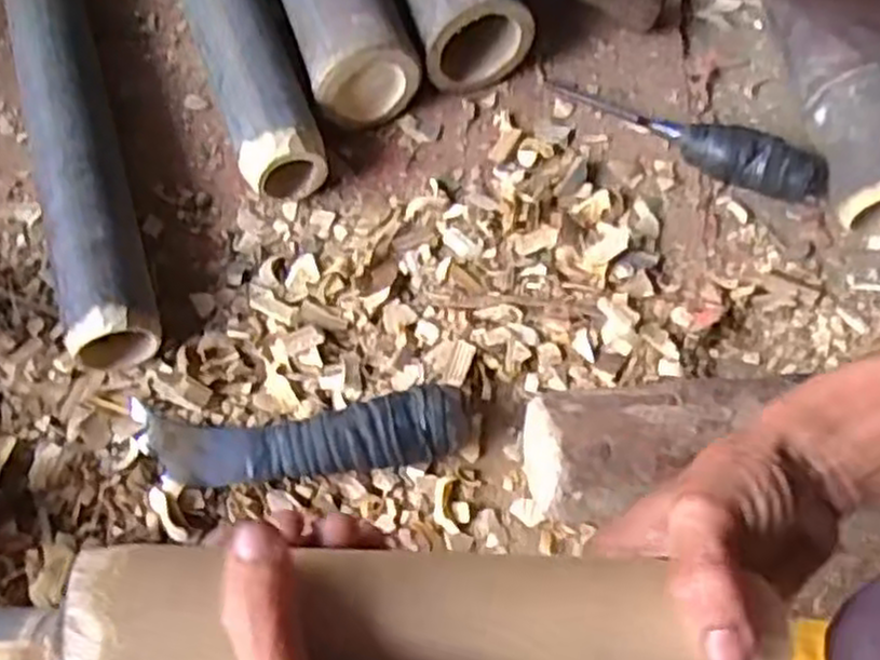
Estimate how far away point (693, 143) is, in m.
0.58
